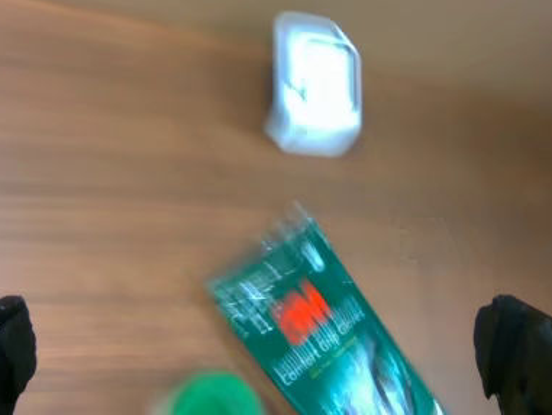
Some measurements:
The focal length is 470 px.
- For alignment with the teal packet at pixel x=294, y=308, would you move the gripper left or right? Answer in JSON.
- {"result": "right"}
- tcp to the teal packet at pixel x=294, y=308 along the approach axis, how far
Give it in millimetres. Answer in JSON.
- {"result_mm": 264}
